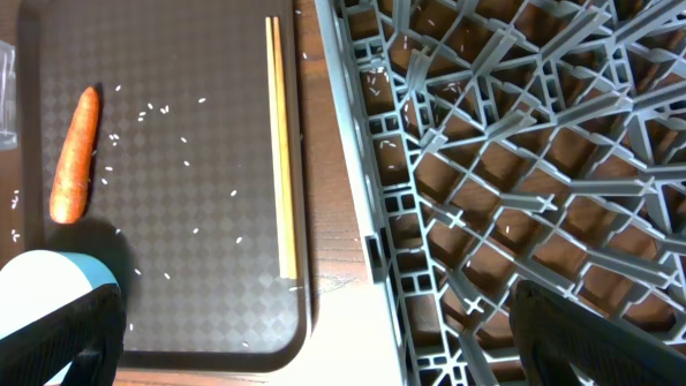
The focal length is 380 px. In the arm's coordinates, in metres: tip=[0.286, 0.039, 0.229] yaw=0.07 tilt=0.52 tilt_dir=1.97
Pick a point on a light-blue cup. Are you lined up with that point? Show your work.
Light-blue cup: pixel (45, 278)
Spot straight below the gripper: (363, 247)
Gap right in the image ≈ -0.291 m
Gap up in the image ≈ -0.042 m
Image right, in the arm's axes = (cos(yaw), sin(yaw)) = (cos(0.07), sin(0.07)) = (0.998, 0.070)
Image up, in the arm's axes = (-sin(yaw), cos(yaw)) = (-0.070, 0.998)
Move = gap right · image right + gap up · image up = -0.291 · (0.998, 0.070) + (-0.042) · (-0.070, 0.998) = (-0.287, -0.062) m
Target = tip + move = (0.286, 0.039) + (-0.287, -0.062) = (-0.001, -0.023) m
Length of the move = √((-0.287)² + (-0.062)²) = 0.294 m
Lined up (within 0.02 m)? 0.294 ≥ 0.02, so no
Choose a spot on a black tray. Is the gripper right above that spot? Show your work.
Black tray: pixel (166, 39)
Spot straight below the gripper: (363, 247)
Gap right in the image ≈ -0.200 m
Gap up in the image ≈ 0.188 m
Image right, in the arm's axes = (cos(yaw), sin(yaw)) = (cos(0.07), sin(0.07)) = (0.998, 0.070)
Image up, in the arm's axes = (-sin(yaw), cos(yaw)) = (-0.070, 0.998)
Move = gap right · image right + gap up · image up = -0.200 · (0.998, 0.070) + 0.188 · (-0.070, 0.998) = (-0.213, 0.174) m
Target = tip + move = (0.286, 0.039) + (-0.213, 0.174) = (0.073, 0.213) m
Length of the move = √((-0.213)² + 0.174²) = 0.275 m
Lined up (within 0.02 m)? 0.275 ≥ 0.02, so no
